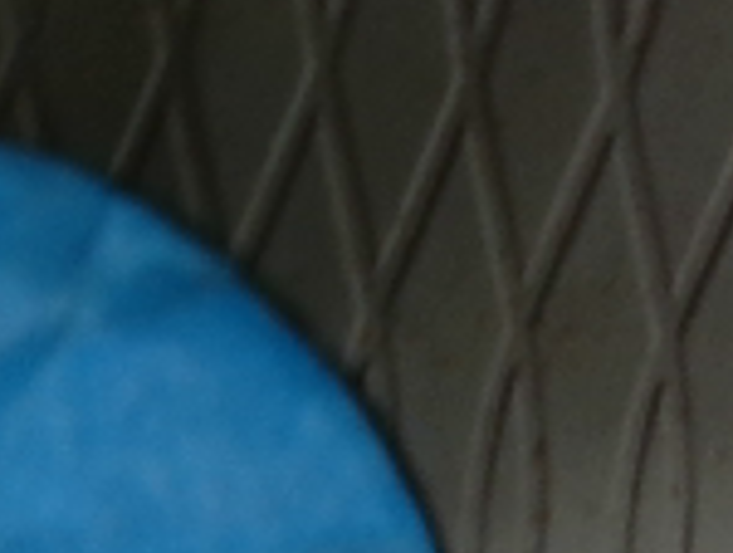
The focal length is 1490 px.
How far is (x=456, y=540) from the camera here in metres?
0.105

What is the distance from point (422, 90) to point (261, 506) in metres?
0.045

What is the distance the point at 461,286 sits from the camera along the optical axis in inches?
4.01

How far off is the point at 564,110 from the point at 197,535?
4.9 cm

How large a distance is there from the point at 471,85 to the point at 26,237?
47 mm

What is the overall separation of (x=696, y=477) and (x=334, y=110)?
35 mm

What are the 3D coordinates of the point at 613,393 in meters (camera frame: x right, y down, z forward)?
(0.017, 0.008, 0.105)

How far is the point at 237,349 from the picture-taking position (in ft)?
0.197

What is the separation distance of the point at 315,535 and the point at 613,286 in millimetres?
47

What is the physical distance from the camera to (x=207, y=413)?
60 millimetres

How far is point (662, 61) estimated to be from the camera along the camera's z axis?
0.332 ft

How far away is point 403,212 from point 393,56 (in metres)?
0.010

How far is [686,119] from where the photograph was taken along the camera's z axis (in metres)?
0.102

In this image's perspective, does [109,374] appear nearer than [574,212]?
Yes

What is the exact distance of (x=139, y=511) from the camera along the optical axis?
6.1 cm

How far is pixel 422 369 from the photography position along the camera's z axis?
0.103 m

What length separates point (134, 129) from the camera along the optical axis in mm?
97

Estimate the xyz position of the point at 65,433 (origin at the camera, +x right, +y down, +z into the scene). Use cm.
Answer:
(-1.2, 0.6, 6.1)

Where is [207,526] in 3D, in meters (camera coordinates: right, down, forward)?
(-0.006, 0.010, 0.061)

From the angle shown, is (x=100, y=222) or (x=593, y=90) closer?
(x=100, y=222)
